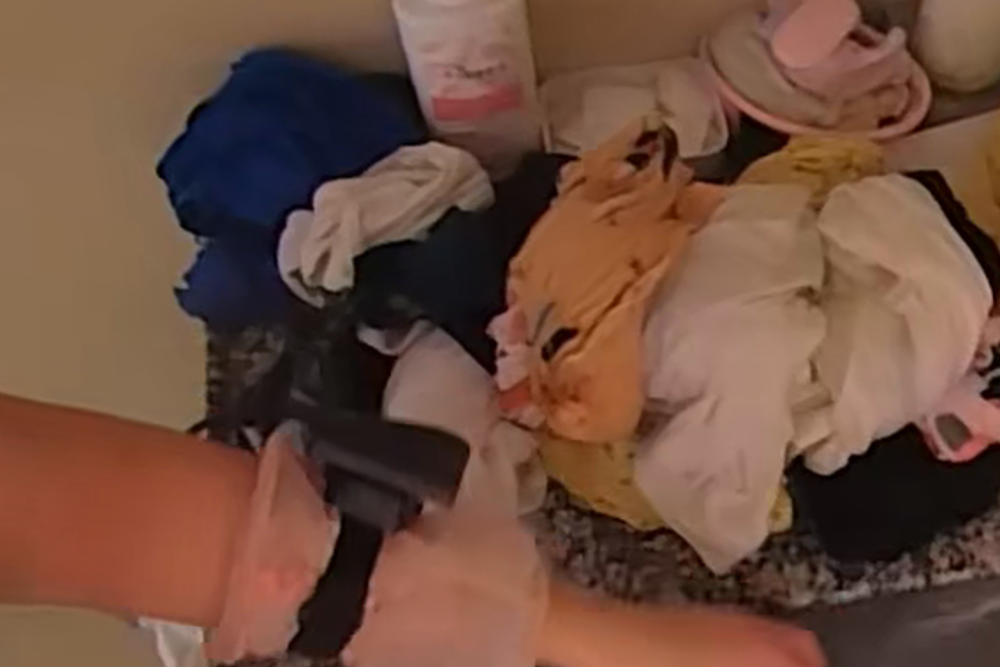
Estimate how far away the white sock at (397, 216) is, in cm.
74.0
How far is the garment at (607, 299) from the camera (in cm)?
65.0
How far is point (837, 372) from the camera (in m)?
0.62
